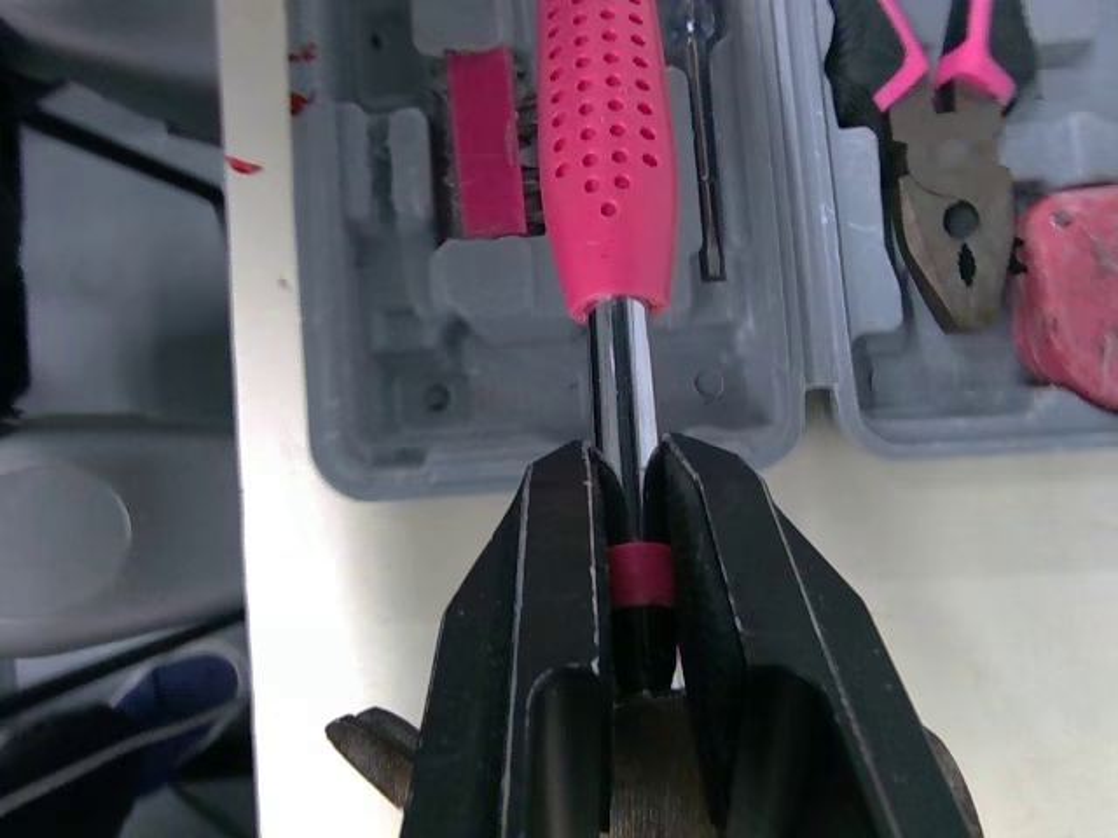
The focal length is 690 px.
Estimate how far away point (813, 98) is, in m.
0.17
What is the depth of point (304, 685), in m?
0.19
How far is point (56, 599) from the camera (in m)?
0.25
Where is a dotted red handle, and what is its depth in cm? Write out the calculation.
Pixel: (607, 147)
Edge pixels: (542, 161), (675, 153)
Size in pixels = sqrt((675 - 542)**2 + (161 - 153)**2) = 133 px
Real size ~ 2.2 cm
Distance from the camera = focal length * real size / size in pixels = 690 * 2.2 / 133 = 11.4 cm
